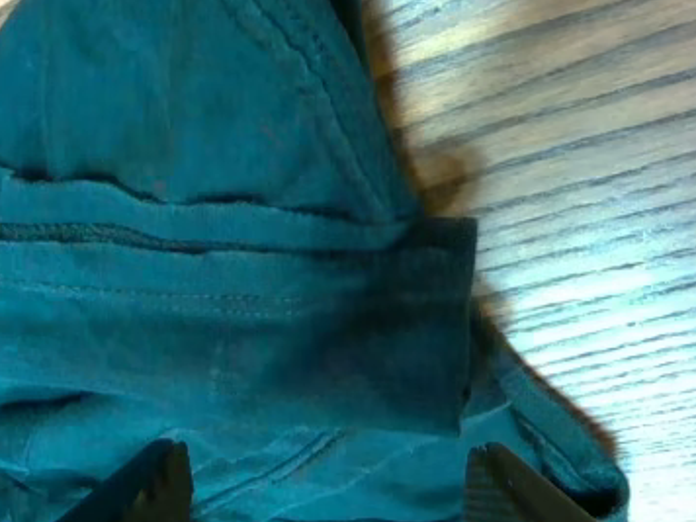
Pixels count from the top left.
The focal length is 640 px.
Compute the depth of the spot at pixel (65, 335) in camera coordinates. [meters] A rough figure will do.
Roughly 0.16 meters.
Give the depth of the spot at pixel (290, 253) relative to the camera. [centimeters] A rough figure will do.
Estimated at 15 centimeters.
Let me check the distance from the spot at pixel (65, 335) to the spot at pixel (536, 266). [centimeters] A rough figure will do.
About 12 centimeters.
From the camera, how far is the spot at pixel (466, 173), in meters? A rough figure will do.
Maybe 0.14 meters.
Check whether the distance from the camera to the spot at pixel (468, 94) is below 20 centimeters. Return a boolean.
true
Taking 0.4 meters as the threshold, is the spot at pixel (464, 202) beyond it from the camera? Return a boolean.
false
